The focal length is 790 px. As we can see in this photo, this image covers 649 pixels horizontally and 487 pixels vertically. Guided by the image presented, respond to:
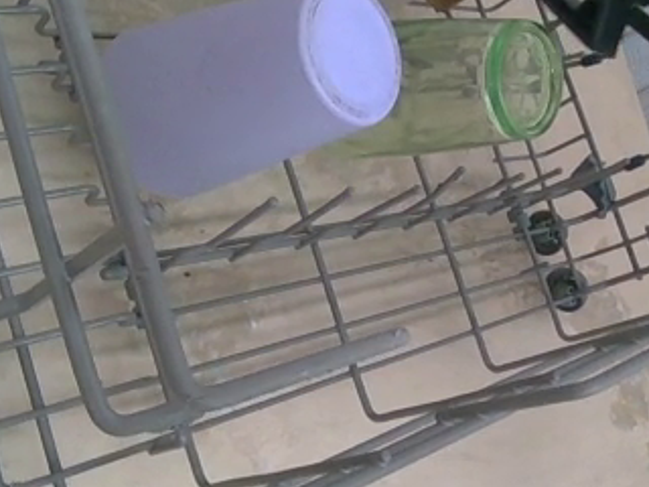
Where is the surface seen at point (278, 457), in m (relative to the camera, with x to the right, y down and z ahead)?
(-0.024, 0.115, 0.424)

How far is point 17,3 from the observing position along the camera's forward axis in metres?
0.413

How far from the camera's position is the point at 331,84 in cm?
30.5

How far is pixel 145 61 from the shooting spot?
0.355 m

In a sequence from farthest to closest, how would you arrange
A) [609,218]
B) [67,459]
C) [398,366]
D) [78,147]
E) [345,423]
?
1. [609,218]
2. [398,366]
3. [345,423]
4. [78,147]
5. [67,459]

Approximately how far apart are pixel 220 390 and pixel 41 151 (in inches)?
11.35

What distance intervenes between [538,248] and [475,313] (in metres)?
0.089

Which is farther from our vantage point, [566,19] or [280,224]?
[280,224]

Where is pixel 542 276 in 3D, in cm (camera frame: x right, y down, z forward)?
(16.3, 2.5, 58.0)

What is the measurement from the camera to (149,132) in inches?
14.12

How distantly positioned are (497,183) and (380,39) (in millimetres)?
310

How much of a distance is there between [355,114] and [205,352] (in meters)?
0.168

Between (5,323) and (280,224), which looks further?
(280,224)

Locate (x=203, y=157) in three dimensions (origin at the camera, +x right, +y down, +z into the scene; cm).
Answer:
(-5.2, -3.8, 35.4)

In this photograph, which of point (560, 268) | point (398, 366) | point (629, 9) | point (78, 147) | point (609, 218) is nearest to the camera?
point (629, 9)

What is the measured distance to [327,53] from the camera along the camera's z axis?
1.001ft

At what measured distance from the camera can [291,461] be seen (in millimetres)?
427

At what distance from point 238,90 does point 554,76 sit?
176 mm

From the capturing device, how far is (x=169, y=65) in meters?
0.342

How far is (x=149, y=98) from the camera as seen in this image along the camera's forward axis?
35.2 centimetres

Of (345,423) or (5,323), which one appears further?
(345,423)

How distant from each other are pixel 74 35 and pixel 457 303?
0.429 m

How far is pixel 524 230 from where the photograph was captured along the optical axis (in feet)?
1.928
